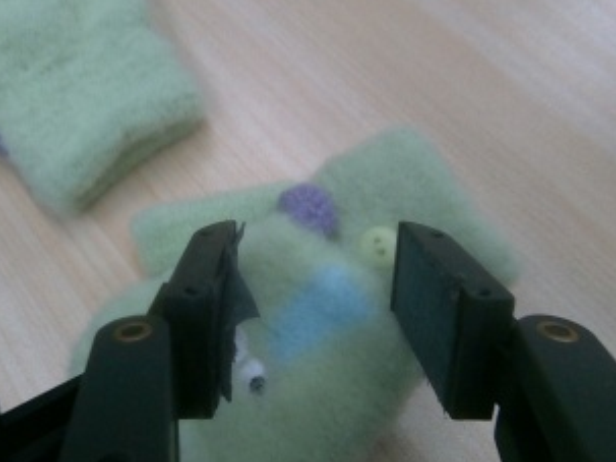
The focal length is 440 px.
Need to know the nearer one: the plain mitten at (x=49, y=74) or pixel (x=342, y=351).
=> pixel (x=342, y=351)
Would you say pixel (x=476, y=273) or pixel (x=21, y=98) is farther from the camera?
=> pixel (x=21, y=98)
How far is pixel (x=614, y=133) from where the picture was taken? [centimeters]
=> 14.9 cm
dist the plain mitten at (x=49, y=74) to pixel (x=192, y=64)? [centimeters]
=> 5.1 cm
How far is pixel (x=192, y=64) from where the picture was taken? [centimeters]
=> 15.7 cm
